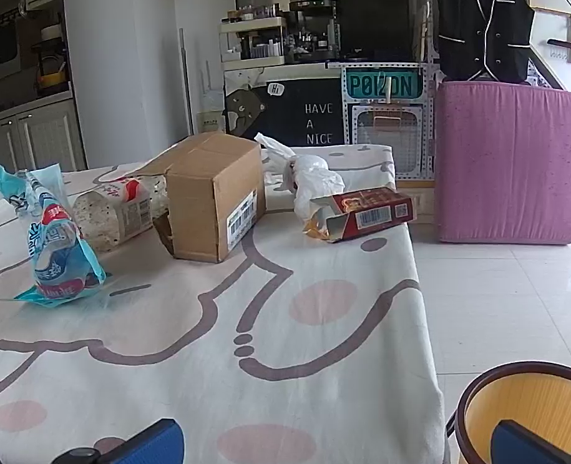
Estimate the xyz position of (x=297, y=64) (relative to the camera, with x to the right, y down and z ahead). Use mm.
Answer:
(42, -843, 2226)

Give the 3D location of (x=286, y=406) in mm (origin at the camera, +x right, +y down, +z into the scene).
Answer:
(-1, 91, 234)

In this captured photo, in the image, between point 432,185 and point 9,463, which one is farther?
point 432,185

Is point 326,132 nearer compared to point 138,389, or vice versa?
point 138,389

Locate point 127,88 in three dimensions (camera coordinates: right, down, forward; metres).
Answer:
(-0.827, -0.766, 2.269)

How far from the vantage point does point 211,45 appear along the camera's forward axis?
2553mm

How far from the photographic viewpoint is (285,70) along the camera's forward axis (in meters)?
2.216

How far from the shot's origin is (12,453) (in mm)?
215

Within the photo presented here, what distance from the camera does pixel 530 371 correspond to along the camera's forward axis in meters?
0.570

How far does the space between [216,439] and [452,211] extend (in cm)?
198.3

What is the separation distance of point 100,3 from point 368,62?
1.407m

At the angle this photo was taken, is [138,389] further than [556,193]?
No

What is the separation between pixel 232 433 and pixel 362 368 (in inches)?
3.29

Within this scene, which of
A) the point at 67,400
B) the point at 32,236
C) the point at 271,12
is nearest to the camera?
the point at 67,400

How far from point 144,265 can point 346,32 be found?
2309 mm

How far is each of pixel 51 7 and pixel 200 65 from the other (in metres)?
1.009

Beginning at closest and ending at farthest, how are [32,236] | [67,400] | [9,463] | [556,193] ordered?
[9,463] → [67,400] → [32,236] → [556,193]

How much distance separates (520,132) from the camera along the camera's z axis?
1.846m

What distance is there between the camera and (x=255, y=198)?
0.477m

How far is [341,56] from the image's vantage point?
7.269 feet

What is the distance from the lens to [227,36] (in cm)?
226.7

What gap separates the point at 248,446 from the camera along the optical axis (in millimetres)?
210

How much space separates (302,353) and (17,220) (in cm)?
60.2
